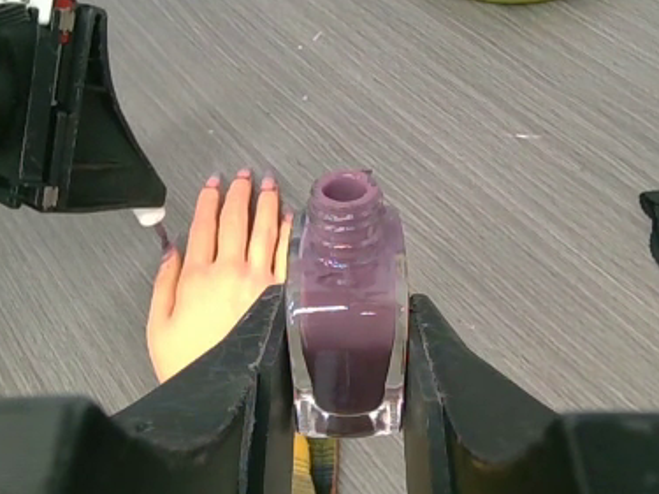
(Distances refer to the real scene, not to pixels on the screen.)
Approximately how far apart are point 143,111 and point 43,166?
219mm

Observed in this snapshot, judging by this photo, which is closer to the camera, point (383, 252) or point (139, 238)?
point (383, 252)

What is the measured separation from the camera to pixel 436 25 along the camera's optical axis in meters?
0.528

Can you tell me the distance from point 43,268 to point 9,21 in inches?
8.09

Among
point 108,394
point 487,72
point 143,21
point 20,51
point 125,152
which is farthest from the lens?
point 143,21

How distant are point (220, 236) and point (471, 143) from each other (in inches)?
7.03

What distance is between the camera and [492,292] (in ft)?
1.317

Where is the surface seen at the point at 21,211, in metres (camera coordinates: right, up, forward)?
(-0.214, 0.025, 0.490)

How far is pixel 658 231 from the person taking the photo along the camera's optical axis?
398 mm

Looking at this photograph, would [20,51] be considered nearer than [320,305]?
No

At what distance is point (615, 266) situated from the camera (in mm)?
396

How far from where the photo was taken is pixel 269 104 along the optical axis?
51.0cm

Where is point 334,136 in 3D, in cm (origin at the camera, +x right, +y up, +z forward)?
(0.4, 7.8, 48.4)

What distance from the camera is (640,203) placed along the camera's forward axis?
41.6cm

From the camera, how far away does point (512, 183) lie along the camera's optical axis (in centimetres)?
43.9

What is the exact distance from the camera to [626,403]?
355mm

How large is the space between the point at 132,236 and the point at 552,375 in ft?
0.917

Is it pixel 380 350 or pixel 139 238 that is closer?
pixel 380 350

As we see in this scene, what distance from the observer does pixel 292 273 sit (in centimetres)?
11.6

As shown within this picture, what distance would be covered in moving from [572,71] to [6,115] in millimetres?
367

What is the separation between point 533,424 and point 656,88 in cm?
45.4

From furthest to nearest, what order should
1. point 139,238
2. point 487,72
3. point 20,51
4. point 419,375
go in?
point 487,72, point 139,238, point 20,51, point 419,375

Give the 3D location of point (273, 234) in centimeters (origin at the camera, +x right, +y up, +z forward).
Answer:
(-3.4, 0.8, 42.8)
